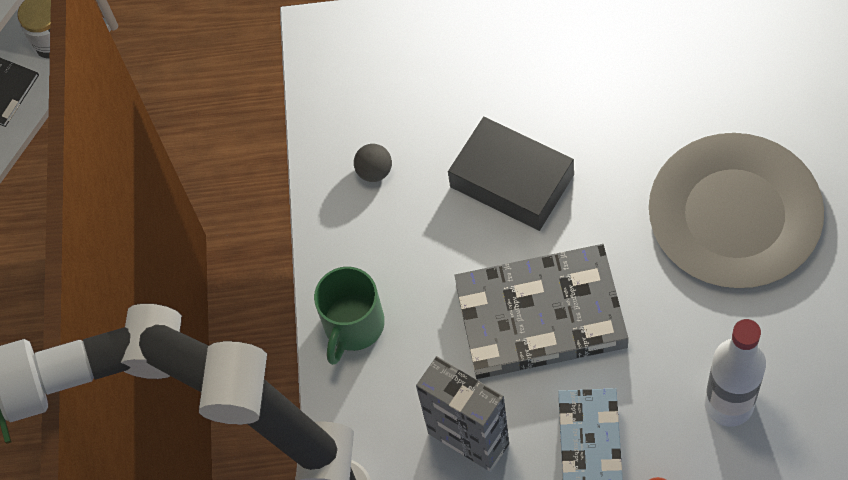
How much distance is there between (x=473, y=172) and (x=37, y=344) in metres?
1.11

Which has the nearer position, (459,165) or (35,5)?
(459,165)

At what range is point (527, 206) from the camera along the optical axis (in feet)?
6.82

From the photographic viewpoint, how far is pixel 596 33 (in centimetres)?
223.1

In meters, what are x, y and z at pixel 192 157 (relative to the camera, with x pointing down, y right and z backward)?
(-0.152, -0.425, -3.014)

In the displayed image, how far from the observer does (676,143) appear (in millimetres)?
2149

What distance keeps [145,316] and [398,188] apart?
47.0 cm

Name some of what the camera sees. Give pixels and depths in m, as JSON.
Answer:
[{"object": "mug", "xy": [348, 310], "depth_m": 2.083}, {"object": "box", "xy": [511, 173], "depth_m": 2.099}]

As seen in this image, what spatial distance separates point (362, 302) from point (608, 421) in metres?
0.36

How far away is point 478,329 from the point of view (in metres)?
2.03

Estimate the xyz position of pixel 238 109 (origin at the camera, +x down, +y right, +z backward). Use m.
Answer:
(-0.243, -0.345, -3.050)

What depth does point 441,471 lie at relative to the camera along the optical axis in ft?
6.52

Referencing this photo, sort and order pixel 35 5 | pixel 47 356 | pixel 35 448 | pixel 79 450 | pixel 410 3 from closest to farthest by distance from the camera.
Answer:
pixel 47 356 → pixel 79 450 → pixel 410 3 → pixel 35 448 → pixel 35 5

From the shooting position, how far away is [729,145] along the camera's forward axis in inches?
83.72

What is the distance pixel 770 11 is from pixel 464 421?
29.96 inches

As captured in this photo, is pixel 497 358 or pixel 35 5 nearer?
pixel 497 358

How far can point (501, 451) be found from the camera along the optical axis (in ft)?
6.48

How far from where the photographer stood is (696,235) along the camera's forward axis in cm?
208.6
